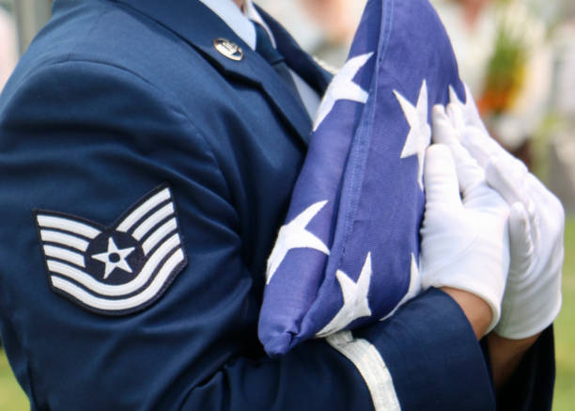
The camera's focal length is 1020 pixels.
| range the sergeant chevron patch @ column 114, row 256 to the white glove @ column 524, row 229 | 308 mm |
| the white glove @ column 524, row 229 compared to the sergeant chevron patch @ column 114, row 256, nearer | The sergeant chevron patch |
